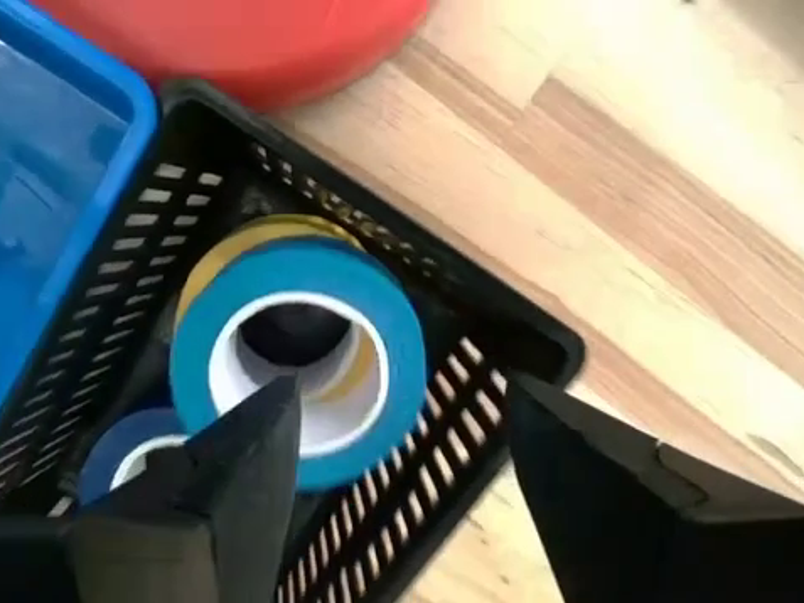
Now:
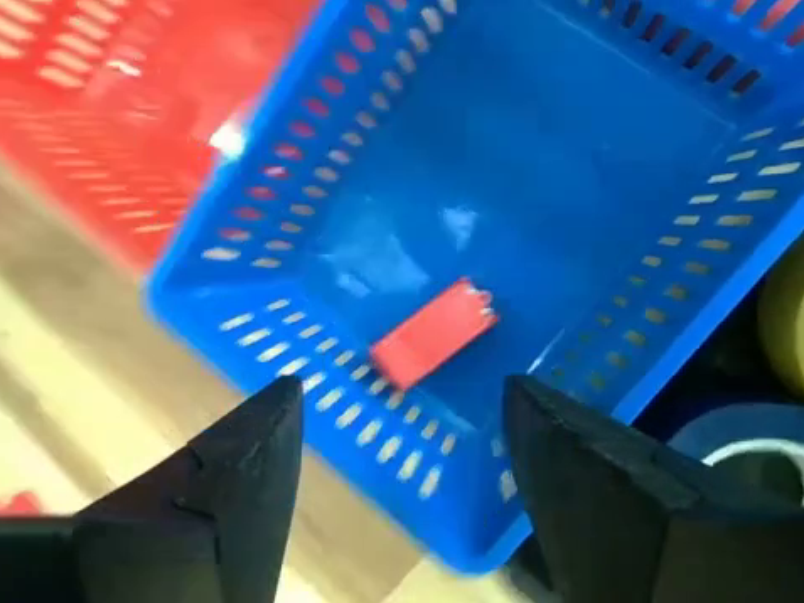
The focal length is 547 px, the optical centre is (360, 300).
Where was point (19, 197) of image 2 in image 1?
out of view
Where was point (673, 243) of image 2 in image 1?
hidden
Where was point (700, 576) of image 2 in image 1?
on the gripper
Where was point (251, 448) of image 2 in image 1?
on the gripper
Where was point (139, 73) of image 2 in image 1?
out of view
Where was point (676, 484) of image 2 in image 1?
on the gripper
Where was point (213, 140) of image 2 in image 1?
out of view
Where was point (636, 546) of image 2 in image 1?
on the gripper
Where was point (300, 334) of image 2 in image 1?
out of view
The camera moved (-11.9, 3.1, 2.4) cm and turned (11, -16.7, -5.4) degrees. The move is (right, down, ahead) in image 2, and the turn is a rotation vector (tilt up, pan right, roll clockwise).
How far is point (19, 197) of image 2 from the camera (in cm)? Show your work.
Same point in image 1: out of view, so can't triangulate
Depth ~ 22.6 cm
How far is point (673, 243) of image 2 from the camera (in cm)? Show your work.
Same point in image 1: hidden, so can't triangulate
Depth ~ 14.6 cm
